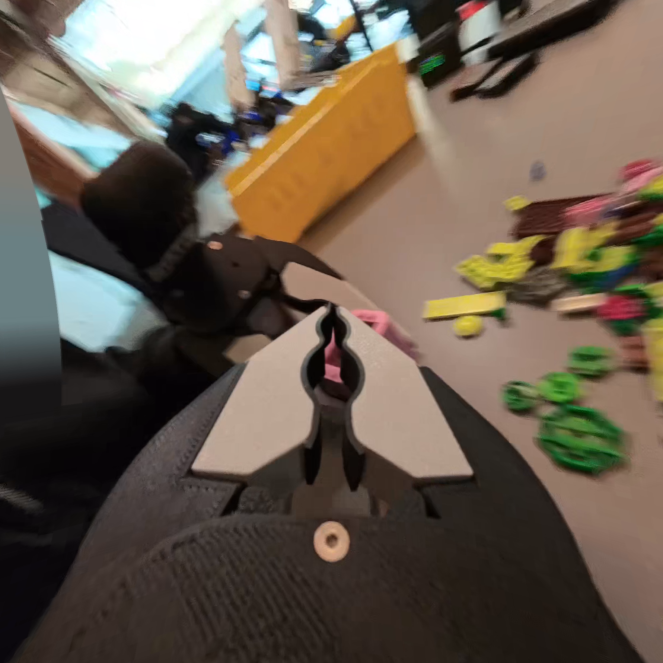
**Question:** Estimate the camera's range to the spot at (x=38, y=25). Measure in centimeters.
**Answer:** I'd estimate 390.0 centimeters.

**Question:** Let me check the distance from the spot at (x=203, y=270) to the spot at (x=347, y=493). Measure in centimeters.
**Answer:** It's about 16.4 centimeters.

**Question:** Camera-to-spot at (x=347, y=392) range in centimeters?
**Answer:** Roughly 16.7 centimeters from the viewpoint.

**Question:** How distant is the spot at (x=347, y=392) from the spot at (x=76, y=520) in centimeters?
**Answer:** 19.0 centimeters or so.

**Question:** Give me the range from the camera to the spot at (x=659, y=159). Measure in centimeters.
**Answer:** 18.5 centimeters, roughly.

**Question:** How far is the spot at (x=203, y=270) from where the picture was taken in centimeters?
**Answer:** About 19.6 centimeters from the camera.

**Question:** What's the depth to the spot at (x=76, y=520) in centimeters?
**Answer:** 18.8 centimeters from the camera.

**Question:** Estimate how far the spot at (x=659, y=159) lies from the spot at (x=38, y=25) in the physical scene. Measure in centimeters.
**Answer:** I get 662.2 centimeters.

